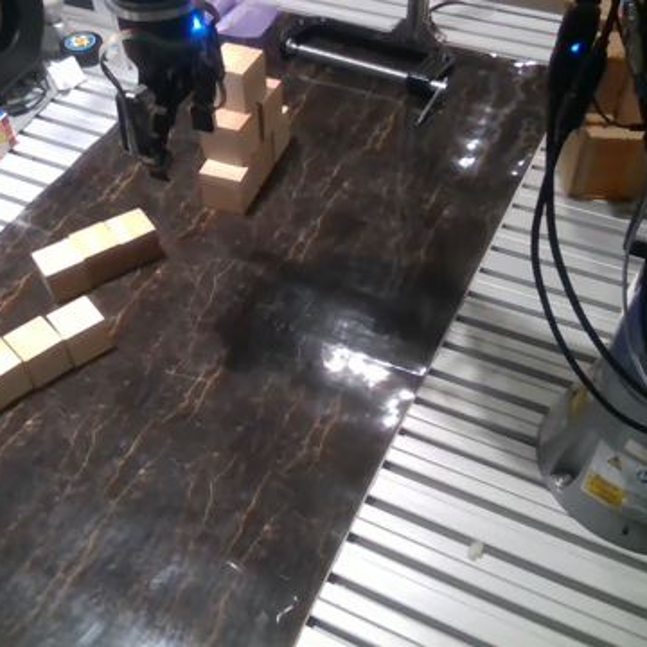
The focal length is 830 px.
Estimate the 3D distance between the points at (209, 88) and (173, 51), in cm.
10.5
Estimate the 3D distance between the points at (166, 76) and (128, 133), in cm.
6.2
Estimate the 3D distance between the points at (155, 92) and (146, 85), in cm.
1.0
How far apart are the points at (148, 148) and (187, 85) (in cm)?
7.9
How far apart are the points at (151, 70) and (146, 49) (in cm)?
2.0
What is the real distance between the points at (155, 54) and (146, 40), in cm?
1.4
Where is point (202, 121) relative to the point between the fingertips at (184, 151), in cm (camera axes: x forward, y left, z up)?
1.9, -1.6, 3.5
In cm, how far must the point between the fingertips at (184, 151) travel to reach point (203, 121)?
4.3
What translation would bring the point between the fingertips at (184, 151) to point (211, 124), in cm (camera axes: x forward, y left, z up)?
1.7, -2.5, 3.1
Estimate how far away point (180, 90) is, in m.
0.75
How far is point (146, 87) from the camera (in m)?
0.73
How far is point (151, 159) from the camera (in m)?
0.78
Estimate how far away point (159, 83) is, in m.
0.73
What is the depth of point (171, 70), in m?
0.75
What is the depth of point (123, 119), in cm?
73.3
